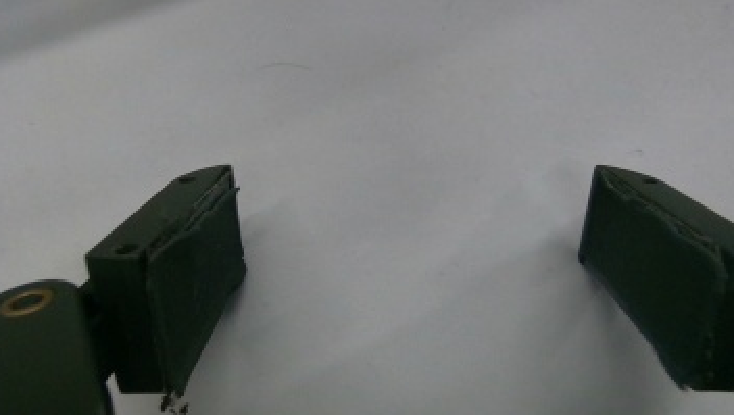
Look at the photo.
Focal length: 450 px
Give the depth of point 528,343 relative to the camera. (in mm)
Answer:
96 mm, roughly.
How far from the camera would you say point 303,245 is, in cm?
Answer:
It's about 10.6 cm away.
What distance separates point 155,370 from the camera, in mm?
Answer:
Depth: 62 mm.
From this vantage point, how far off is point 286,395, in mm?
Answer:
Point 286,395 sits about 93 mm away.
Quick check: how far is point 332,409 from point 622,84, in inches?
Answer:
Roughly 4.5 in.
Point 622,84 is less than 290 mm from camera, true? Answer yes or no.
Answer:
yes
